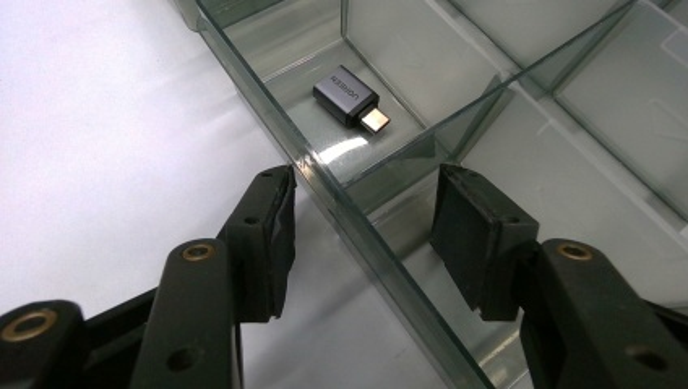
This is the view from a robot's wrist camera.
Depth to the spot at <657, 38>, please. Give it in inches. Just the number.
3.6

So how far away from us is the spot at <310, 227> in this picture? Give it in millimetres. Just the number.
110

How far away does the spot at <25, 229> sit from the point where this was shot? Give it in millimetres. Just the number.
106

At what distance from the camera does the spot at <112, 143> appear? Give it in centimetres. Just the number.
11.8

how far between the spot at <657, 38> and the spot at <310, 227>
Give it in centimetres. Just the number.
10.8

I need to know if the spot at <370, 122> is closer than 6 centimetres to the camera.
No

